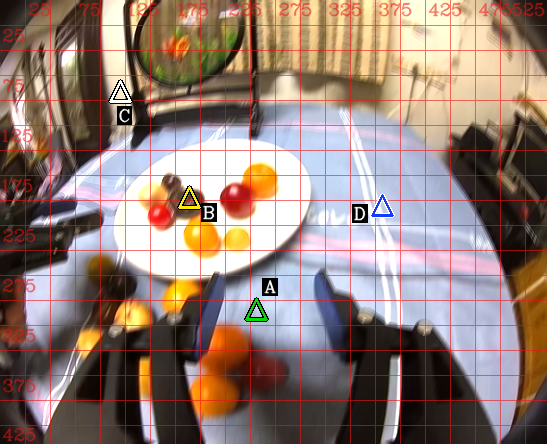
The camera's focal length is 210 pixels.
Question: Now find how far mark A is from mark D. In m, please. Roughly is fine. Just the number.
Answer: 0.21

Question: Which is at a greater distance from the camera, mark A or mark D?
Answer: mark D

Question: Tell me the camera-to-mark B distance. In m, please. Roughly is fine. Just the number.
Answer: 0.24

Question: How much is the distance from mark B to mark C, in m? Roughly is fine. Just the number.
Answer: 1.56

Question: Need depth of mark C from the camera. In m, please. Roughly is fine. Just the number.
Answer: 1.01

